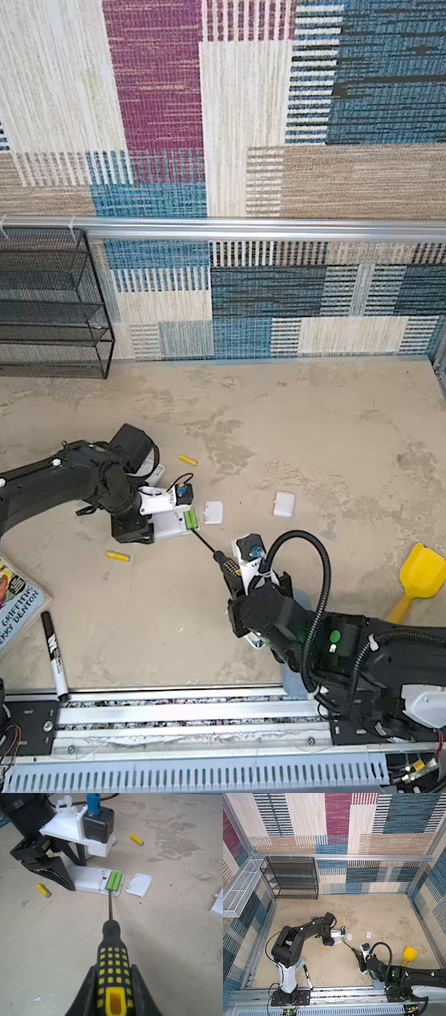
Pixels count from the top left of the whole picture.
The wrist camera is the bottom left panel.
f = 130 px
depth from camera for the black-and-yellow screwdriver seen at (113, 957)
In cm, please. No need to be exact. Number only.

8

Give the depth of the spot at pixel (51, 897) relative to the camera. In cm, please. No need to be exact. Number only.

25

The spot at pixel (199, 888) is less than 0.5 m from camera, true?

Yes.

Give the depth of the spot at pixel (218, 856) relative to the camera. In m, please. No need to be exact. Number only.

0.25

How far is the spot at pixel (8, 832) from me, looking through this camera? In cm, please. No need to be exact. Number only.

44

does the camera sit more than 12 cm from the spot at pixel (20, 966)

Yes.

